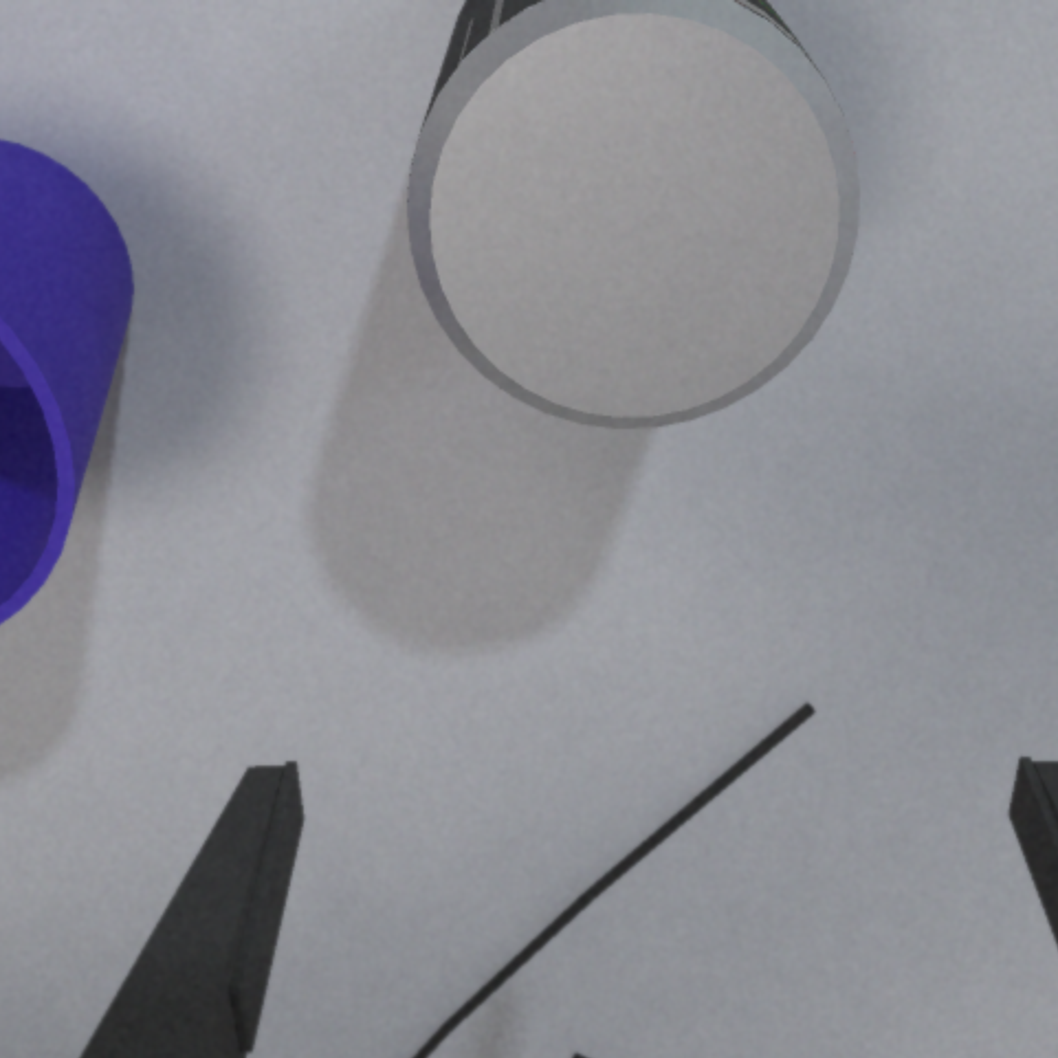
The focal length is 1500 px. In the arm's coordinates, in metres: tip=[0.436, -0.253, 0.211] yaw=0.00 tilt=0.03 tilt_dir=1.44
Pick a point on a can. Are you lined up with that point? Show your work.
Can: pixel (630, 203)
Spot straight below the gripper: (609, 248)
Gap right in the picture ≈ 0.000 m
Gap up in the picture ≈ 0.042 m
Picture right, in the arm's axes = (cos(yaw), sin(yaw)) = (cos(0.00), sin(0.00)) = (1.000, 0.000)
Picture up, in the arm's axes = (-sin(yaw), cos(yaw)) = (0.000, 1.000)
Move = gap right * picture right + gap up * picture up = 0.000 * (1.000, 0.000) + 0.042 * (0.000, 1.000) = (0.000, 0.042) m
New position = tip + move = (0.436, -0.253) + (0.000, 0.042) = (0.436, -0.211) m
Distance to move = sqrt(0.000^2 + 0.042^2) = 0.042 m
Lined up (within 0.02 m)? 0.042 >= 0.02, so no
